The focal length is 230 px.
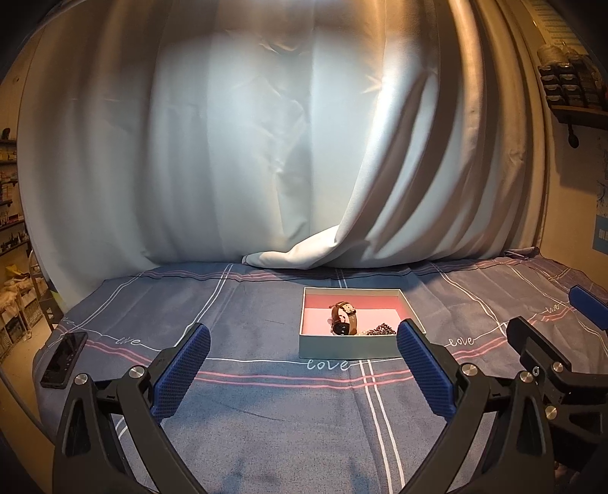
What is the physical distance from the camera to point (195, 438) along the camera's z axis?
180 millimetres

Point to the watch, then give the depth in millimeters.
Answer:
(342,318), 385 millimeters

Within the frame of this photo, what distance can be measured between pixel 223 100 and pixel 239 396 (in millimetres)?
529

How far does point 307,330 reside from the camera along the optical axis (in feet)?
1.314

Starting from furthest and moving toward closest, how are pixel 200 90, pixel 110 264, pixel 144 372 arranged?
pixel 110 264
pixel 200 90
pixel 144 372

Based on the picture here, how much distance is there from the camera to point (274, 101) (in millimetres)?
451

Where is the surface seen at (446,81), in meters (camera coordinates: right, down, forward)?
(0.345, -0.421, 0.365)

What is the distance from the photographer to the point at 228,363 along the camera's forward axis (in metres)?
0.309

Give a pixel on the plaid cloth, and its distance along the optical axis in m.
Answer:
(265,418), 0.222 m

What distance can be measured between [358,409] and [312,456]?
8.8 centimetres

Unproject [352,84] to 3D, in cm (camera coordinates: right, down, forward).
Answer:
(10.2, -36.2, 38.9)

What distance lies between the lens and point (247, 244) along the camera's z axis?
62.9cm

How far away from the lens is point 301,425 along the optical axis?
0.701 ft

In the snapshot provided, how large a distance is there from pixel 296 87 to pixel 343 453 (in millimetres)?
646

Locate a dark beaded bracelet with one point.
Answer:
(378, 329)

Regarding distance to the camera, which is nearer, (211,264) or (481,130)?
(481,130)

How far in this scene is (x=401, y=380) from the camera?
10.91 inches

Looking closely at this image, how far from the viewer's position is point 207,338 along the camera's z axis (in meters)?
0.104

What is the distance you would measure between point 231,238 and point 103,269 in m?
0.423

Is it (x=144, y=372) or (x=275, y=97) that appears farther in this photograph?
(x=275, y=97)

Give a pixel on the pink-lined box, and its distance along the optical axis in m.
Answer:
(353,348), 0.321 m
